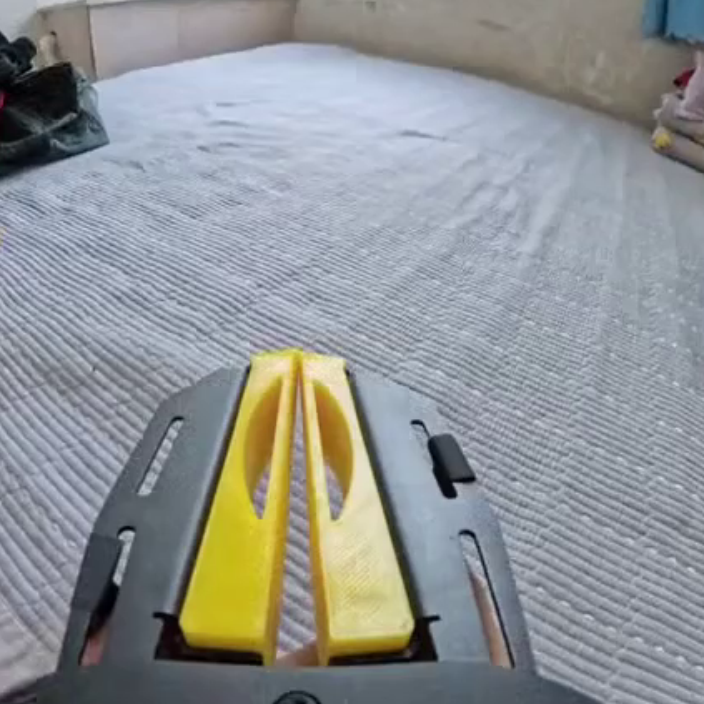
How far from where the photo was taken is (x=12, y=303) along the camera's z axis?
0.412m

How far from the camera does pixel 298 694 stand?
0.048m

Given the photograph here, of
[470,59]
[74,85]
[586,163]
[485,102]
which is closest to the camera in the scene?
[74,85]

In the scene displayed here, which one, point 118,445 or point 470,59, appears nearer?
point 118,445

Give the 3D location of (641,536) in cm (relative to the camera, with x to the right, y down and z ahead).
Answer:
(22.4, 13.9, 30.5)

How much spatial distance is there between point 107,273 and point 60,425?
0.221 metres

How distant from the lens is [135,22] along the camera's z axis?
1507 mm

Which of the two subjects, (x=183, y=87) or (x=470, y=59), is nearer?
(x=183, y=87)

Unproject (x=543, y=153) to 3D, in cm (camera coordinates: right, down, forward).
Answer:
(48.5, -48.9, 106.0)

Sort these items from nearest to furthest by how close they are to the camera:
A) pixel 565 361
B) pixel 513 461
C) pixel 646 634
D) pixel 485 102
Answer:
pixel 646 634, pixel 513 461, pixel 565 361, pixel 485 102

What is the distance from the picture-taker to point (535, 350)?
46.2 cm

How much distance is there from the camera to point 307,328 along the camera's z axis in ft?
1.451

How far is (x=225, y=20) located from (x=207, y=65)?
0.597 metres

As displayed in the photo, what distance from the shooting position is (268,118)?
101.9 cm

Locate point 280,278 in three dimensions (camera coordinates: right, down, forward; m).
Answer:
(-0.078, -0.081, 0.505)

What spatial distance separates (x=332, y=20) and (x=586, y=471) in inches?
104.83

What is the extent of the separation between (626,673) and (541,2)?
242.1 centimetres

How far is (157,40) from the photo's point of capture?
1.630m

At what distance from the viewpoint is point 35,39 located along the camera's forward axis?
4.741ft

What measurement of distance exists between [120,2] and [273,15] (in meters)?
0.969

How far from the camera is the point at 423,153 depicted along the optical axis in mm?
918

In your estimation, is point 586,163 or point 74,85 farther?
point 586,163

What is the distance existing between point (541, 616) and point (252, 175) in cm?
72.1
